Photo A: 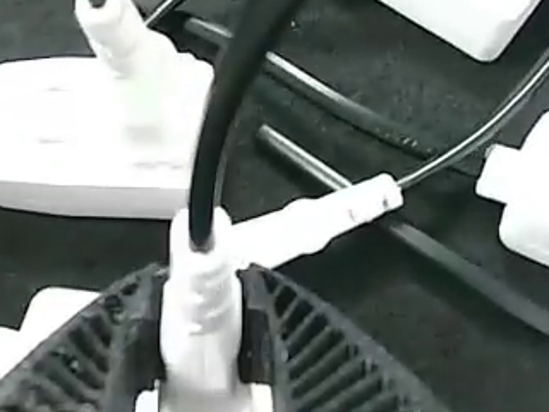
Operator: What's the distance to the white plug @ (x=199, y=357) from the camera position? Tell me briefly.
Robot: Depth: 117 millimetres.
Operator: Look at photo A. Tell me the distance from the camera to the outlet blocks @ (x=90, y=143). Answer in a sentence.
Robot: The depth is 157 millimetres.
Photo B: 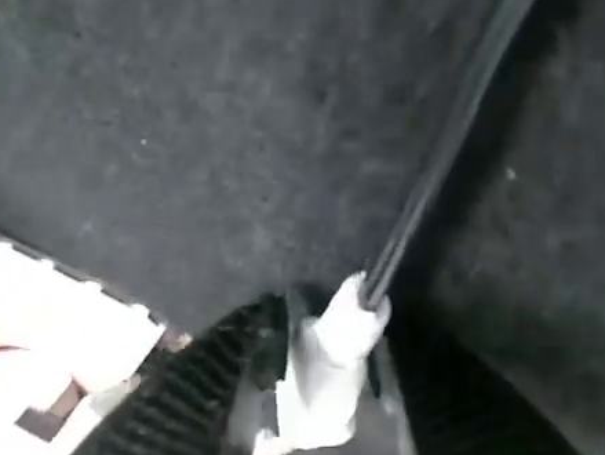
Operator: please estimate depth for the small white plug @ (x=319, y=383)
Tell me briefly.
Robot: 124 millimetres from the camera.
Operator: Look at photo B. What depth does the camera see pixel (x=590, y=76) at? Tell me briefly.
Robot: About 65 millimetres from the camera.
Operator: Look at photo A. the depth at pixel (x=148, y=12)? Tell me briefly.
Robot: Around 187 millimetres.
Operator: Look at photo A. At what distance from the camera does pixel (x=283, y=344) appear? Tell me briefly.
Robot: Approximately 111 millimetres.
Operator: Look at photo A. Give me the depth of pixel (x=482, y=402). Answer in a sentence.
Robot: It's roughly 155 millimetres from the lens.
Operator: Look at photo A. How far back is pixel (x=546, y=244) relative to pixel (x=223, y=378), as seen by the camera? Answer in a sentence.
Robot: Pixel (x=546, y=244) is farther by 39 millimetres.
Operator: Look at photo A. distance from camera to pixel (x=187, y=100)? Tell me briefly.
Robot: Approximately 152 millimetres.
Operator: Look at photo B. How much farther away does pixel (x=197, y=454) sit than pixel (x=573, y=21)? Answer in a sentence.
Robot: It's 28 millimetres deeper.
